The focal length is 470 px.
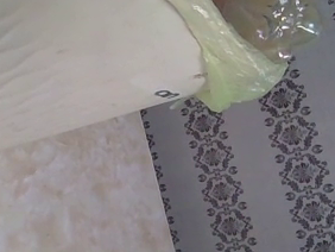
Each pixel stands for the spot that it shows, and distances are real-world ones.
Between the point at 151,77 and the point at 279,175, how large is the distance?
1.660 feet

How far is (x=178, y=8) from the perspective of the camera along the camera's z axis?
258mm

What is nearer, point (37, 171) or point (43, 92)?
point (43, 92)

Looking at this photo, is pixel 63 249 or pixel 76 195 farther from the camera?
pixel 76 195

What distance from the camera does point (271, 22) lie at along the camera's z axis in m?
0.304

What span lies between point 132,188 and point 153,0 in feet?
1.563

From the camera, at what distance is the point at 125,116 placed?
2.445 ft

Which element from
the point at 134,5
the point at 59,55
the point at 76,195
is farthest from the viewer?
the point at 76,195

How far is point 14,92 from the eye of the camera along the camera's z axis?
330mm

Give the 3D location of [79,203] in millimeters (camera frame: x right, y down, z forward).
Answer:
(-112, 98, 581)

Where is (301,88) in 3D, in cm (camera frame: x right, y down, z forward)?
(19.8, -5.5, 76.1)

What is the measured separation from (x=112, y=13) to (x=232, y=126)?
0.560m

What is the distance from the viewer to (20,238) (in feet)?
1.565

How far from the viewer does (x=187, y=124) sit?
2.762 feet

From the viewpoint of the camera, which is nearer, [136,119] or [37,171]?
[37,171]

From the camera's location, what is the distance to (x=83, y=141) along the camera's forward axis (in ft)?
2.062

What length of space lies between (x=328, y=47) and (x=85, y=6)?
1.818ft

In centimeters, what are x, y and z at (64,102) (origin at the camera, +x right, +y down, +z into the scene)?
(-7.6, -1.7, 34.0)

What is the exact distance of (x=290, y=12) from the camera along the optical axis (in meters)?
0.308

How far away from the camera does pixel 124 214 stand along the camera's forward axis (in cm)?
66.4

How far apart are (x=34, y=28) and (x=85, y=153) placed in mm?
356

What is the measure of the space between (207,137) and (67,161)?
0.307 m

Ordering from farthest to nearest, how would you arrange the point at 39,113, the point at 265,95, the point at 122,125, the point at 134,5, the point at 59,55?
the point at 265,95
the point at 122,125
the point at 39,113
the point at 59,55
the point at 134,5
